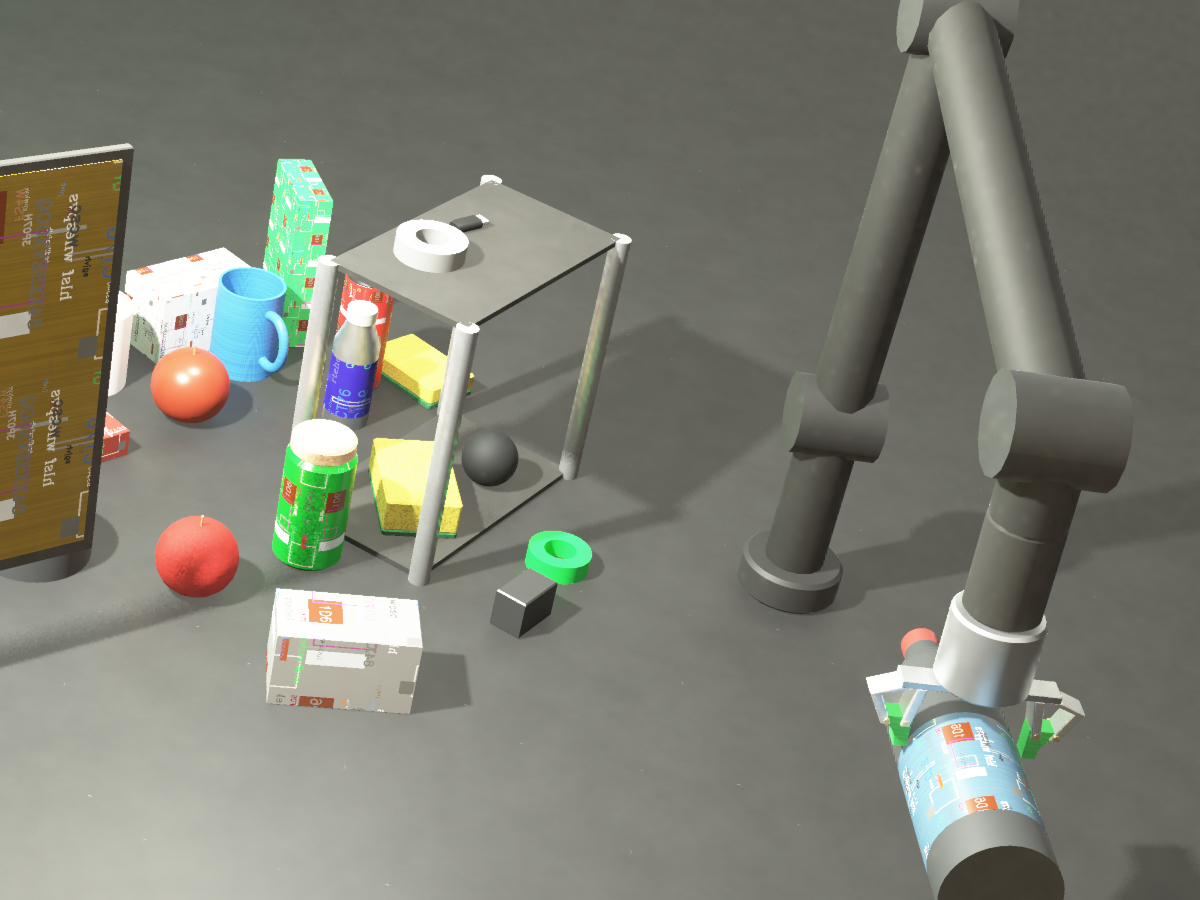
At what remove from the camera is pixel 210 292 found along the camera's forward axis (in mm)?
2447

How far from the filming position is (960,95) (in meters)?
1.882

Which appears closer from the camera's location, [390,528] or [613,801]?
[613,801]

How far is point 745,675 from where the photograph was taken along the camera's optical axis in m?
2.190

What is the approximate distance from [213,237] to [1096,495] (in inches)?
40.73

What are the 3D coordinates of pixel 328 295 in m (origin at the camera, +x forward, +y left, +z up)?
(2.137, 0.245, 0.139)

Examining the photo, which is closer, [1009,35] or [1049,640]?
[1009,35]

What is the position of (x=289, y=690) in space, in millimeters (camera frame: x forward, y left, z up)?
(2013, 264, -204)

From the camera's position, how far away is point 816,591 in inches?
89.71

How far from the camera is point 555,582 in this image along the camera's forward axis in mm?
2187

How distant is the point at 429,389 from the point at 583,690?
0.472 metres

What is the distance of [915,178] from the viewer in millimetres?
2061

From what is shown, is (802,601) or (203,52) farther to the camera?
(203,52)

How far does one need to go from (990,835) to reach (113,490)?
98.7 cm

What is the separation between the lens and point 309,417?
2.204m

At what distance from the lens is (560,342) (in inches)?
104.62

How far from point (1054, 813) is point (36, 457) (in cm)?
93.6
